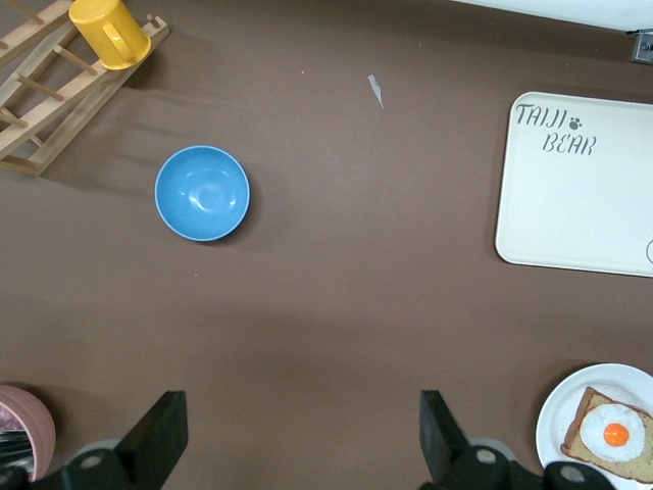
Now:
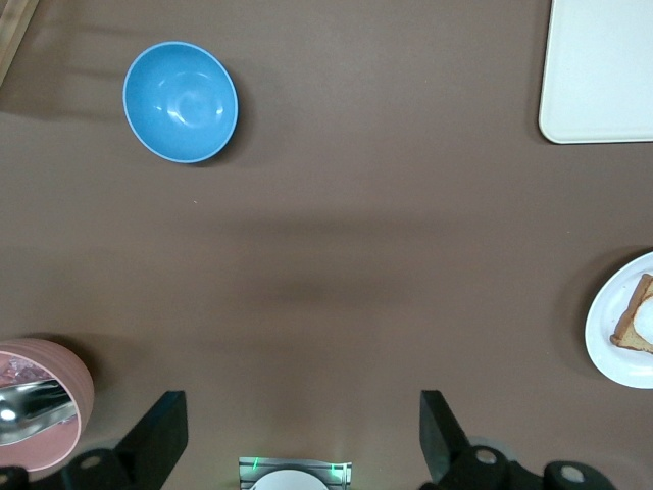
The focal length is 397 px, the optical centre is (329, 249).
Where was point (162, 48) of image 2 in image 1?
[196, 149]
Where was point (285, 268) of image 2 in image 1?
[266, 345]
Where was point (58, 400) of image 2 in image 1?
[13, 457]
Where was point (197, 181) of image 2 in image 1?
[201, 257]
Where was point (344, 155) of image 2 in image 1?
[332, 251]
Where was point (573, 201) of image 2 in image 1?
[525, 313]
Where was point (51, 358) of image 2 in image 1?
[24, 406]
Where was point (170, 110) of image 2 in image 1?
[191, 196]
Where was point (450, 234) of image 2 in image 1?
[417, 330]
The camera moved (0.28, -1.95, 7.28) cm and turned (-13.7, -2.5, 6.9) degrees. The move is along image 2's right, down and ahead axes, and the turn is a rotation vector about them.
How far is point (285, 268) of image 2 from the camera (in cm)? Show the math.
Match in image 1: (266, 345)
Lens distortion: small
Without the rotation = (266, 345) rotated by (13.7, 2.5, -6.9) degrees = (291, 254)
Parallax in y = 254 - 268 = -14 px
Pixels from centre = 254 - 249 = 5 px
Depth = (focal length * move down - pixels from centre * move ahead) / parallax = (397 * (-1.95) - 5 * 7.28) / (-14) = (-774.15 - 36.4) / (-14) = -810.55 / (-14) = 57.9 cm
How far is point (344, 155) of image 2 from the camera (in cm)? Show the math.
Match in image 1: (332, 251)
Lens distortion: small
Without the rotation = (332, 251) rotated by (13.7, 2.5, -6.9) degrees = (344, 153)
Parallax in y = 153 - 155 = -2 px, too small to triangulate
Estimated depth ≈ 52.6 cm
